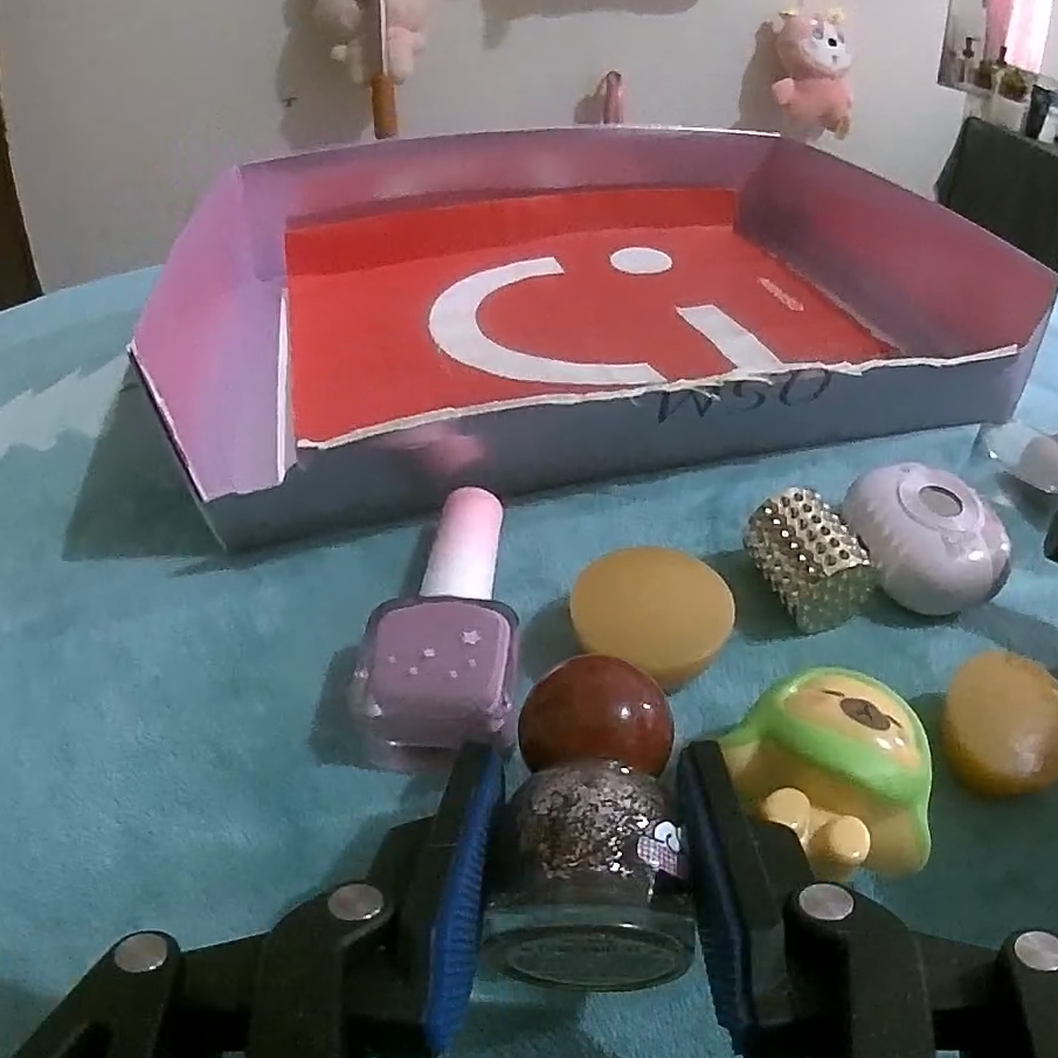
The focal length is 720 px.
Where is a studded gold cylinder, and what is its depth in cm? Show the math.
Position in the image: (809, 560)
Endpoints: (768, 498), (851, 617)
Size in pixels = √((851 - 768)² + (617 - 498)²) = 145 px
Actual size ≈ 3.8 cm
Depth = focal length × actual size / size in pixels = 720 × 3.8 / 145 = 18.9 cm
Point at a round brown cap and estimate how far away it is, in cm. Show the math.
Position in the image: (594, 721)
Endpoints: (521, 711), (671, 716)
Size in pixels = √((671 - 521)² + (716 - 711)²) = 150 px
Actual size ≈ 2.5 cm
Depth = focal length × actual size / size in pixels = 720 × 2.5 / 150 = 12.0 cm
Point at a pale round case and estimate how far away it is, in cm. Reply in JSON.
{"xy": [929, 534], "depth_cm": 17.8}
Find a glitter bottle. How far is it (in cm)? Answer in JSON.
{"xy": [588, 858], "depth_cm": 9.1}
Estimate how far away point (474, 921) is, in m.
0.09
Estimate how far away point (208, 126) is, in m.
0.91
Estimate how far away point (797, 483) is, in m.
0.23
